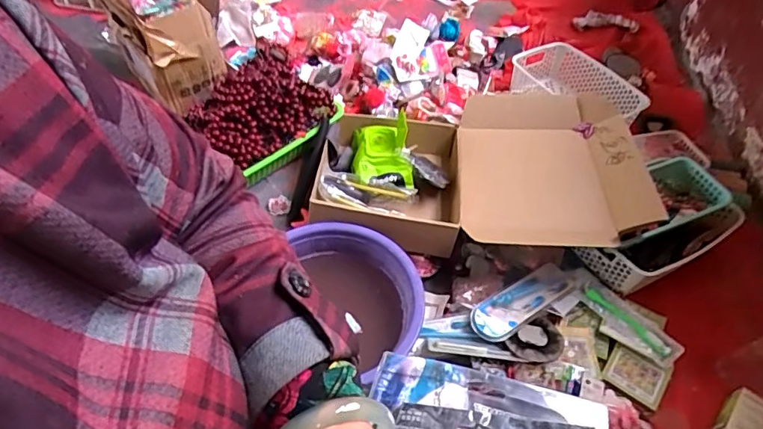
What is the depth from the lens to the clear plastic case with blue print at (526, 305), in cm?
86.6
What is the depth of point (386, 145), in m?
1.017
